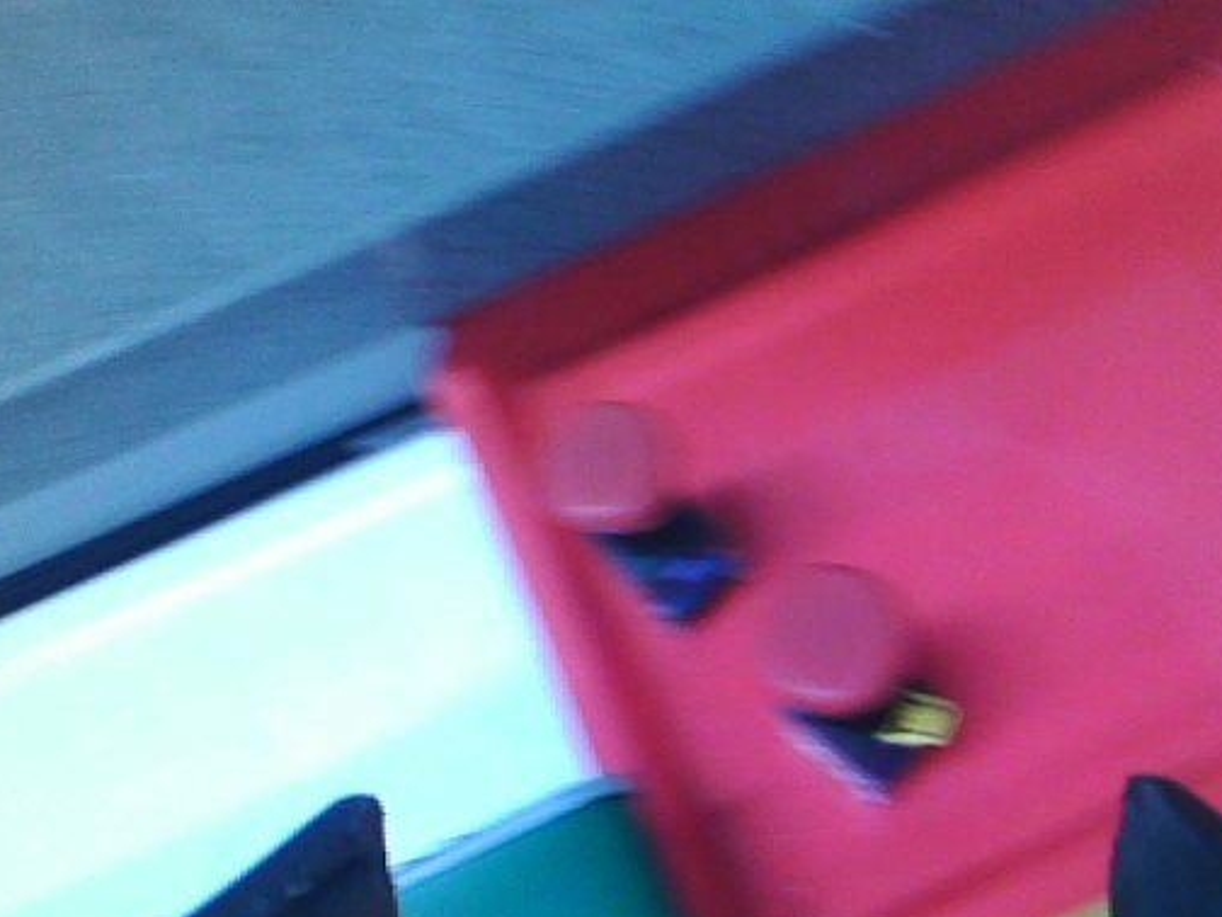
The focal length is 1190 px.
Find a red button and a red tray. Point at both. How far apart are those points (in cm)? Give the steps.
Red button: at (837, 629), depth ≈ 28.1 cm
Red tray: at (1155, 391), depth ≈ 38.0 cm
Difference in the image plane ≈ 12.8 cm
Depth difference = 38.0 − 28.1 = 9.9 cm
Distance = √(difference in the image plane² + depth difference²) = √(12.8² + 9.9²) = 16.2 cm
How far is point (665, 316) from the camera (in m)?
0.419
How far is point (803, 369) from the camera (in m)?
0.407
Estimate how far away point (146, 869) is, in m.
0.368
